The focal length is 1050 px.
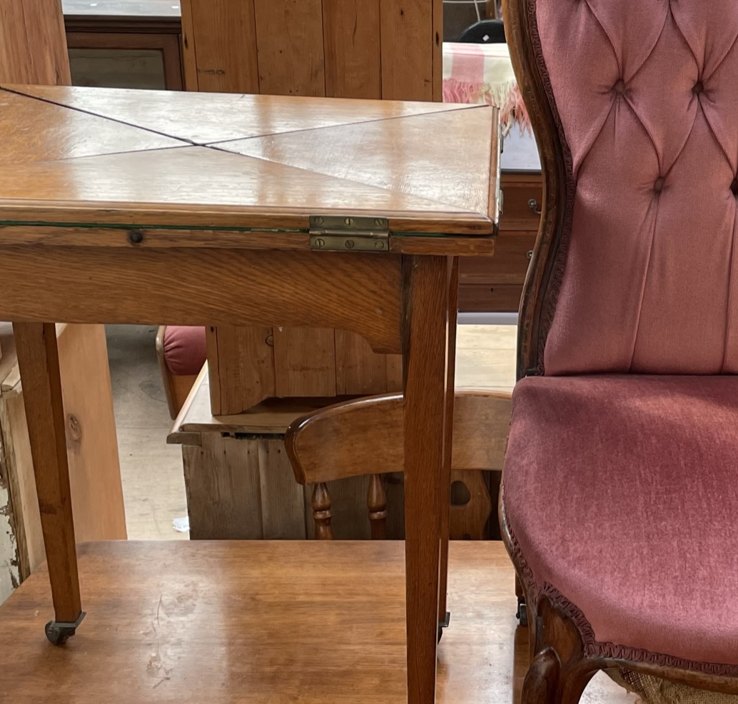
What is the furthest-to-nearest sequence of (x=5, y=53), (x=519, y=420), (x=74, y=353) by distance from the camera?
(x=74, y=353) > (x=5, y=53) > (x=519, y=420)

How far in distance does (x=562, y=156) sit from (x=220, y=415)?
2.70 ft

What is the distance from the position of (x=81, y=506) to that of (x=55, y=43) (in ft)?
2.28

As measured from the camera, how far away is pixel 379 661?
4.23 ft

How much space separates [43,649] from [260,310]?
0.68m

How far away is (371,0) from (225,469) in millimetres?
816

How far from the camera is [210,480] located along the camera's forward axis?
6.00 feet

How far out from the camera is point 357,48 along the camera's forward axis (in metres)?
1.50

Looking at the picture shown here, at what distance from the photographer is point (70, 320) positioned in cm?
86

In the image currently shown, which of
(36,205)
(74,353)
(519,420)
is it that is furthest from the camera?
(74,353)

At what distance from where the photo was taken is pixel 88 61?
333 centimetres

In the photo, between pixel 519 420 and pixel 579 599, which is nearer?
pixel 579 599

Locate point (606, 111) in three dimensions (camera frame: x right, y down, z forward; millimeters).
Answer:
(265, -269, 1159)

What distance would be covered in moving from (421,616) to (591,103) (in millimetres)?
583

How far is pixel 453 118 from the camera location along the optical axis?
109cm

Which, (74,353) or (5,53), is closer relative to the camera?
(5,53)

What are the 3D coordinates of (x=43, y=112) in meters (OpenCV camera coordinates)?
(-0.34, -0.25, 1.09)

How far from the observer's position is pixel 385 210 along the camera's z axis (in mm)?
814

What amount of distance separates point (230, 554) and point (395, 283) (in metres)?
0.77

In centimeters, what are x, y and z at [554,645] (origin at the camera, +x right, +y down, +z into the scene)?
(16, 25, 91)

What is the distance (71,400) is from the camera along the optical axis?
158 centimetres

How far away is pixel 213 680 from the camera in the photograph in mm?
1272
